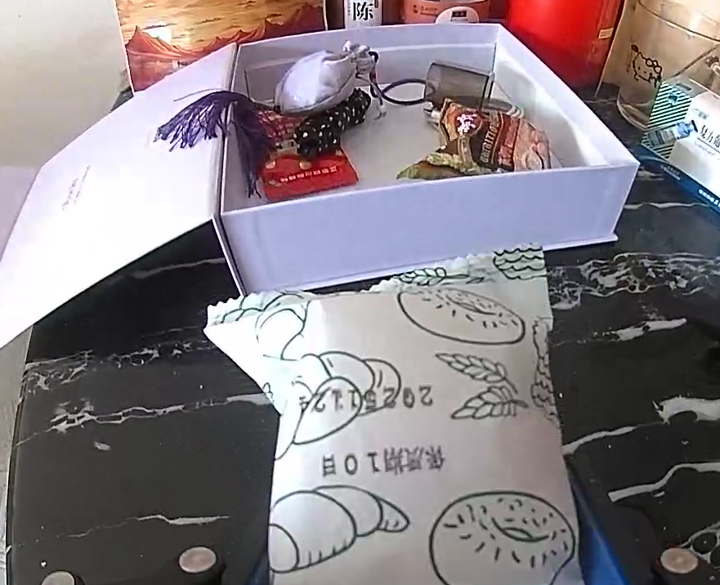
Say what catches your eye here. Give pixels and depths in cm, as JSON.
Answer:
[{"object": "white snack packet", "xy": [421, 459], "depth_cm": 8.0}, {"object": "snack wrapper", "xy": [486, 137], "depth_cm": 27.6}, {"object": "white box", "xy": [421, 215], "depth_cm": 24.5}, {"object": "purple tassel", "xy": [201, 122], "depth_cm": 27.6}, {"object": "red packet", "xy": [312, 176], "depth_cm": 31.9}, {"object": "grey pouch", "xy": [315, 80], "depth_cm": 30.1}]

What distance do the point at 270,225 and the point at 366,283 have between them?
0.211 feet

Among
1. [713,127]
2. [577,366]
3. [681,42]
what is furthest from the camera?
[681,42]

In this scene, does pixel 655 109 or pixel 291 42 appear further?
pixel 291 42

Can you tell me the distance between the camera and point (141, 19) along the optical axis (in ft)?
1.15

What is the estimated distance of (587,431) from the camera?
0.21 meters

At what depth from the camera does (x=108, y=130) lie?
1.172 ft

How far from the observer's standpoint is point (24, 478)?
0.20 m

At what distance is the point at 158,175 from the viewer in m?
0.27

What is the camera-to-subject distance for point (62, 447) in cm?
21.5

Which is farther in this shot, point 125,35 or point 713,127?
point 125,35

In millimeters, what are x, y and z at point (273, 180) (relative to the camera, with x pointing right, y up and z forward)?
(-57, 72, 318)

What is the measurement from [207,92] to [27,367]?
8.17 inches

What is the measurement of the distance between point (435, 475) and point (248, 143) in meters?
0.30

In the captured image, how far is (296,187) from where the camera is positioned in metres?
0.31

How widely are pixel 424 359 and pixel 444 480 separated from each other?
0.02 meters

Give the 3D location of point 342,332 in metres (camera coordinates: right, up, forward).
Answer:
(-0.003, -0.007, 0.094)

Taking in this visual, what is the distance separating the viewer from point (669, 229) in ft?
0.96
